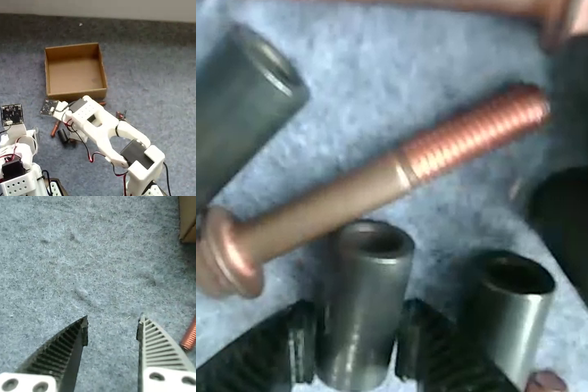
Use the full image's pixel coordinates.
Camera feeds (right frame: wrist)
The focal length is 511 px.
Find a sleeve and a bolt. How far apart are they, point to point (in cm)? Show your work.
Sleeve: at (367, 276), depth ≈ 9.6 cm
Bolt: at (353, 203), depth ≈ 9.7 cm
Offset in the image plane ≈ 1.4 cm
Depth offset = 9.7 - 9.6 = 0.1 cm
Distance = sqrt(offset in the image plane^2 + depth offset^2) = sqrt(1.4^2 + 0.1^2) = 1.4 cm
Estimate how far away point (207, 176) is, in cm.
9.1
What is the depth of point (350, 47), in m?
0.093
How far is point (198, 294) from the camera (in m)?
0.118
